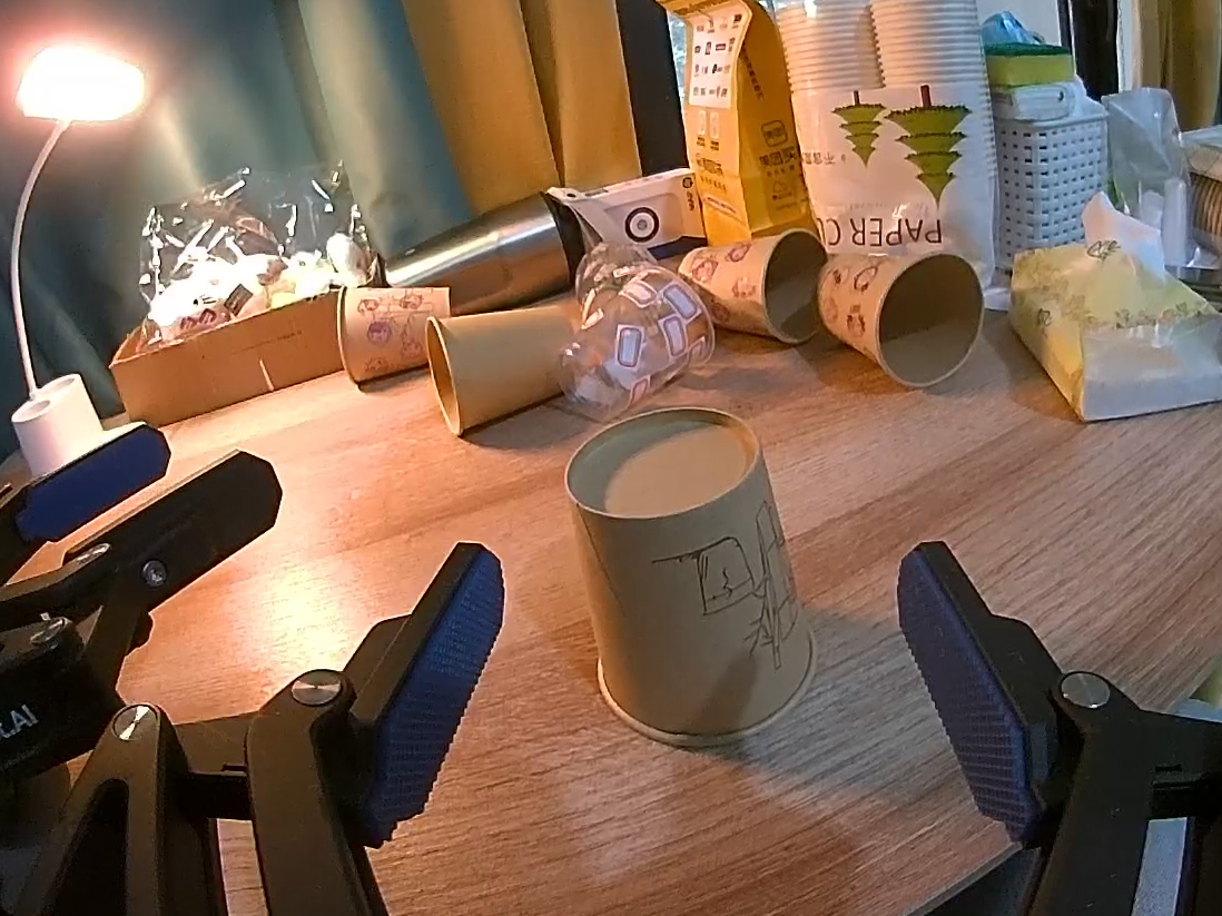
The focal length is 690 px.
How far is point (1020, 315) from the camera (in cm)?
37.1
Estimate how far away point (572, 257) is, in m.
0.58
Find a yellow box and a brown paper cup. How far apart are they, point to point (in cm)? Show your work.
Yellow box: pixel (743, 154), depth ~ 49.9 cm
Brown paper cup: pixel (700, 626), depth ~ 17.0 cm
Offset across the image ~ 23.2 cm
Depth offset = 49.9 - 17.0 = 32.9 cm
Straight-line distance = sqrt(offset across the image**2 + depth offset**2) = sqrt(23.2**2 + 32.9**2) = 40.3 cm
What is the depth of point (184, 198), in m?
0.47
